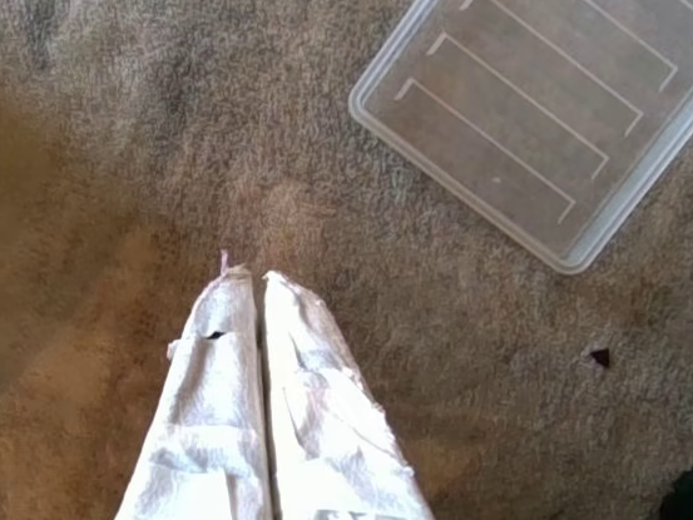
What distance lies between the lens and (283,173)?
53.8cm

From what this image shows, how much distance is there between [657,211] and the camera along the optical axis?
58.2 centimetres

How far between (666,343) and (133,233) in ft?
1.18

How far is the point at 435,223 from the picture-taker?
1.828ft

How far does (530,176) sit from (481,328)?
0.336 ft

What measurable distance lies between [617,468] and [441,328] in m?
0.16

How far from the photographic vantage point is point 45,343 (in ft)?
1.70

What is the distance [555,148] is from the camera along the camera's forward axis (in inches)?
22.24

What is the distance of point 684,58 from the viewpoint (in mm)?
575

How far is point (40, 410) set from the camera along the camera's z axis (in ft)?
1.70

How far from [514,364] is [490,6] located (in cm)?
22.9

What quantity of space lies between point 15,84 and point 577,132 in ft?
1.18

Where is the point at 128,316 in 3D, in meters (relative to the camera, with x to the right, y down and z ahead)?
(-0.144, 0.037, 0.526)

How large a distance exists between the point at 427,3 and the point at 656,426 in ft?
1.04

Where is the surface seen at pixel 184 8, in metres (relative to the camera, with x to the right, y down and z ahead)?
(-0.103, -0.159, 0.521)

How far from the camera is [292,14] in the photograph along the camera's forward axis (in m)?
0.53

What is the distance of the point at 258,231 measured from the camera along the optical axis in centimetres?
53.7

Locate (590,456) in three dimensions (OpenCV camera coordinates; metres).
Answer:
(0.162, 0.135, 0.586)
